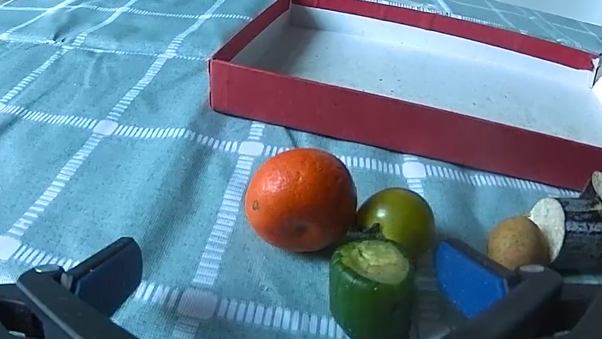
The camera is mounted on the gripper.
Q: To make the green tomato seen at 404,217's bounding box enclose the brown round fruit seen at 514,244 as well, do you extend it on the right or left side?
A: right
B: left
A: A
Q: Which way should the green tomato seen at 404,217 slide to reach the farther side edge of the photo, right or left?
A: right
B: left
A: B
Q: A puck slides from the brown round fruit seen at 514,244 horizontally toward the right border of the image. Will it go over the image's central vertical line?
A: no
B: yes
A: A
